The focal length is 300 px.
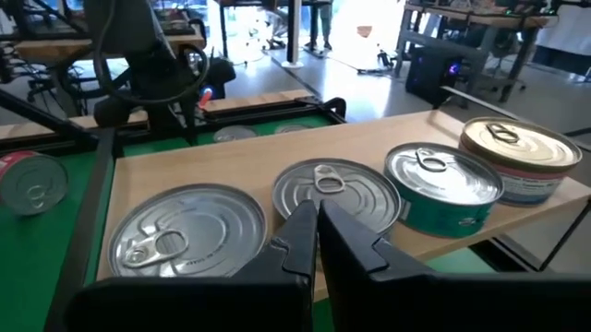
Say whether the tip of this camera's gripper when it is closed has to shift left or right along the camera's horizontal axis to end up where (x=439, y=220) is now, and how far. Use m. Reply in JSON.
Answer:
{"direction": "right", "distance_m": 0.090}

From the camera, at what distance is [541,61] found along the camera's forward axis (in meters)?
3.759

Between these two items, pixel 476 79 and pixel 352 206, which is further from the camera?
pixel 476 79

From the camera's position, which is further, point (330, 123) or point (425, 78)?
point (425, 78)

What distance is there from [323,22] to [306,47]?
439 millimetres

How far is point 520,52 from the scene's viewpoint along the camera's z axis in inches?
120.52

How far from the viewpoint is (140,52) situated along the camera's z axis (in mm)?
327

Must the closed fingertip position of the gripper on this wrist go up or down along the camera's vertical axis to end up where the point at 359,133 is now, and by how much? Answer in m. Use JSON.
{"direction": "up", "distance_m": 0.054}

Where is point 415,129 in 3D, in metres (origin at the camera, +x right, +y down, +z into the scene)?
(0.146, -0.042, 0.361)

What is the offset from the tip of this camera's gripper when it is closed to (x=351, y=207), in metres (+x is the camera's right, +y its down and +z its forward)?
(0.027, 0.010, 0.084)

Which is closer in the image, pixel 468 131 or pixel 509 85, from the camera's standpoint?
pixel 468 131

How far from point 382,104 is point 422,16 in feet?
4.966

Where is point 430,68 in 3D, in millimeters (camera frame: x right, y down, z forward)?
(1414, -985, 3084)

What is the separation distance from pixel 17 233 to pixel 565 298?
544 mm

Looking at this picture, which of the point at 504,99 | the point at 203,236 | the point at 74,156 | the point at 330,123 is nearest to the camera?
the point at 203,236

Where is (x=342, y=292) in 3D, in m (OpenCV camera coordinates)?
(0.012, 0.033, 0.077)

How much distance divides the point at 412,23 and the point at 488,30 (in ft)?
3.472

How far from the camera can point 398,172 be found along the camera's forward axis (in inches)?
8.89

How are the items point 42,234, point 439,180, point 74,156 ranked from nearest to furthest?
point 439,180, point 42,234, point 74,156

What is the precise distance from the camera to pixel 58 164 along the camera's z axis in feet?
1.426

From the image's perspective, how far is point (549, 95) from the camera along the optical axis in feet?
10.949

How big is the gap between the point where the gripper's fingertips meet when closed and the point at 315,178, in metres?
0.108

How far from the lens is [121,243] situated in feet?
0.533

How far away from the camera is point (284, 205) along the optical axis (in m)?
0.191

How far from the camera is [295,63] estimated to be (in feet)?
13.278

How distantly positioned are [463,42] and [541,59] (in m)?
1.558

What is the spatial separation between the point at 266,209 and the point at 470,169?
16.4 cm
